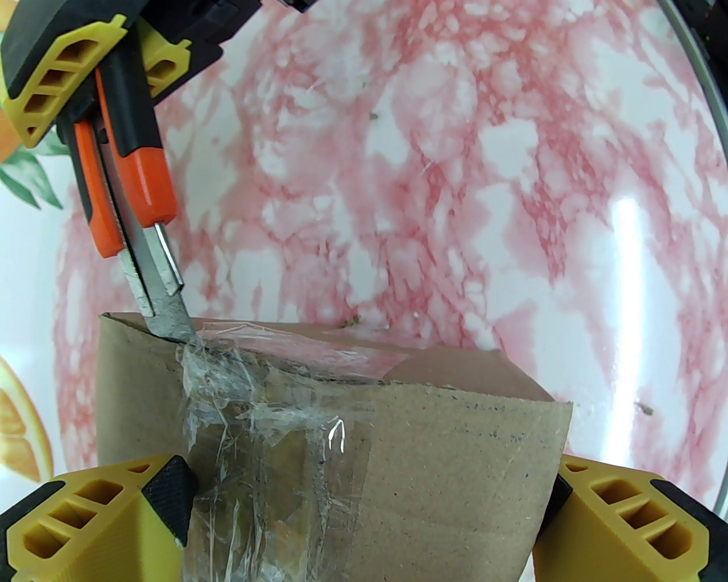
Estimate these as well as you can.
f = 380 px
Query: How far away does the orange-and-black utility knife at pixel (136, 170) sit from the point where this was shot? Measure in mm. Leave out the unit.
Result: 79
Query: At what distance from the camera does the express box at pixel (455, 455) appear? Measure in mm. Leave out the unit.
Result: 70
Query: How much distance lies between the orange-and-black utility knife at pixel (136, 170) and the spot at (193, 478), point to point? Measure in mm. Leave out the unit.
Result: 84
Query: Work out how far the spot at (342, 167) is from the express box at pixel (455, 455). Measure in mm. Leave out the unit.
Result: 223
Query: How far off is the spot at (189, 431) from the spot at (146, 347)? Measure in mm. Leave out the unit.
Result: 29
